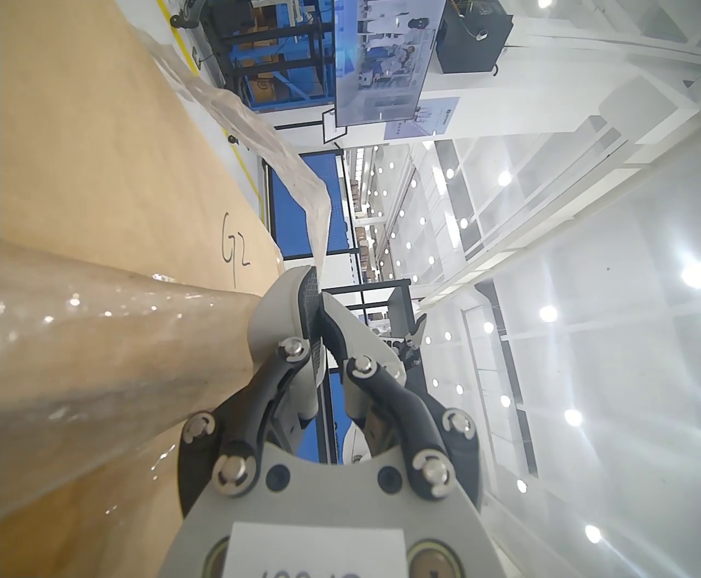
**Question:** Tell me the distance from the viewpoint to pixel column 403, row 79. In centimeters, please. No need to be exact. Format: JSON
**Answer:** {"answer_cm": 226}

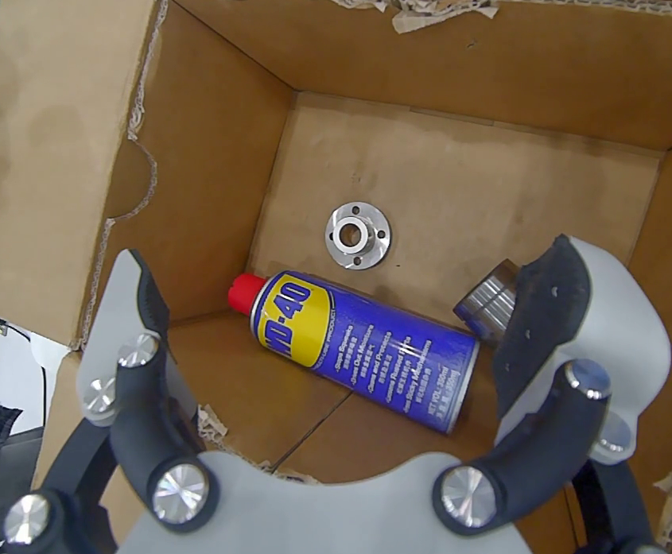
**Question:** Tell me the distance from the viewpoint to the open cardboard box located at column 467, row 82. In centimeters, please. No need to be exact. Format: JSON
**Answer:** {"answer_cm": 21}

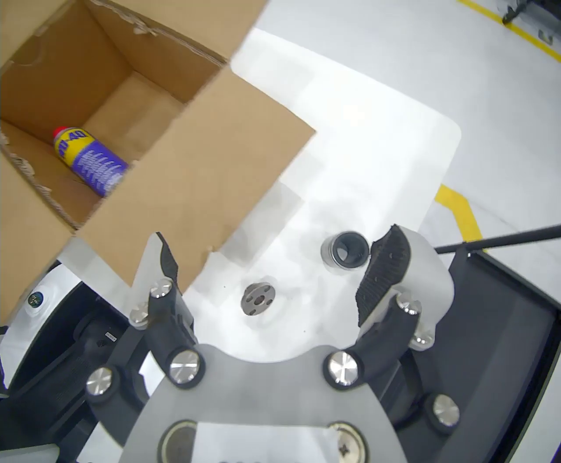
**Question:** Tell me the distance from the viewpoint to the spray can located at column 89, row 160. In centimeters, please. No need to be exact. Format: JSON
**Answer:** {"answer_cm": 31}

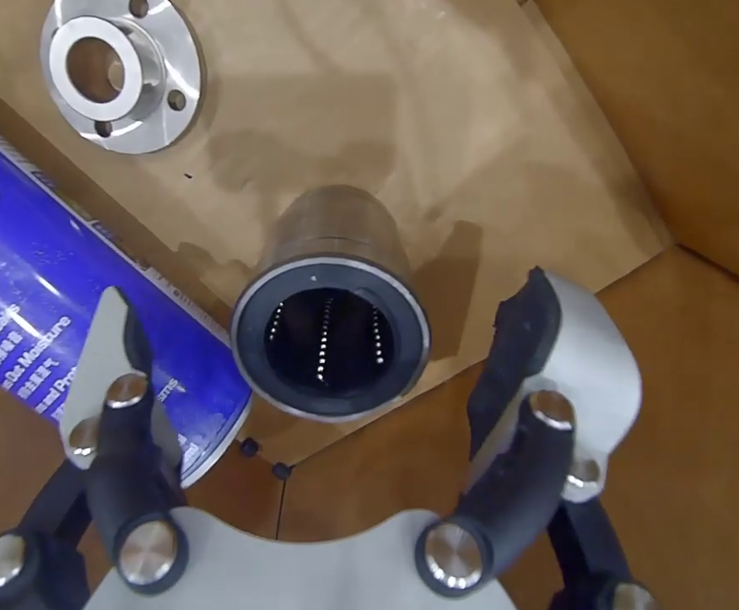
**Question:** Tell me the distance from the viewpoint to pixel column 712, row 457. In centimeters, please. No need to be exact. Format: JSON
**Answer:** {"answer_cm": 11}

